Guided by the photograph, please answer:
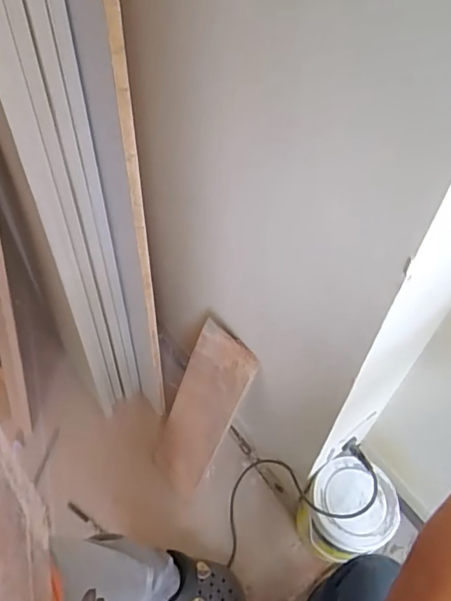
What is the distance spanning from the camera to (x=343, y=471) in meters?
0.989

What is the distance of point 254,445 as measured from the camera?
3.939 feet

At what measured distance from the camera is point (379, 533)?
93.0 centimetres

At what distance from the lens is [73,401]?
1.257 m

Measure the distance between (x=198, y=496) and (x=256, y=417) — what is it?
229 millimetres

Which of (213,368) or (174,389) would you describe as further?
(174,389)

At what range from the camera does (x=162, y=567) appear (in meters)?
0.893

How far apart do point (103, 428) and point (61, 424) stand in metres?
0.105

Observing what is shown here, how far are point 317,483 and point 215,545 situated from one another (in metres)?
0.313

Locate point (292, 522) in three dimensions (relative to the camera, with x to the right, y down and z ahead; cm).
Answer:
(15.5, 51.2, 112.6)

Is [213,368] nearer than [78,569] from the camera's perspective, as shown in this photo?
No

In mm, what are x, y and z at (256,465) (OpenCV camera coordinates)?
(76, 399, 1173)

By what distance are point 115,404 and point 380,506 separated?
2.242 feet

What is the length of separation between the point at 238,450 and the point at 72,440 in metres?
0.418

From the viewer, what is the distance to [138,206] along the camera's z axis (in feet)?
2.339

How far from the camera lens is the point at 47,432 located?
1223mm

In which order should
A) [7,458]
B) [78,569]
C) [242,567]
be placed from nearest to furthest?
1. [7,458]
2. [78,569]
3. [242,567]

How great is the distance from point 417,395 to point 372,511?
238 mm

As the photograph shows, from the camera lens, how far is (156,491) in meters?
1.177

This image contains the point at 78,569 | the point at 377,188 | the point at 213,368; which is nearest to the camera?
the point at 78,569

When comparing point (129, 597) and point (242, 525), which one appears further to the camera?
point (242, 525)

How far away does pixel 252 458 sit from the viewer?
1200 millimetres

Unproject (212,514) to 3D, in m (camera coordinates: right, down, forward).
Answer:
(-0.029, 0.503, 1.147)
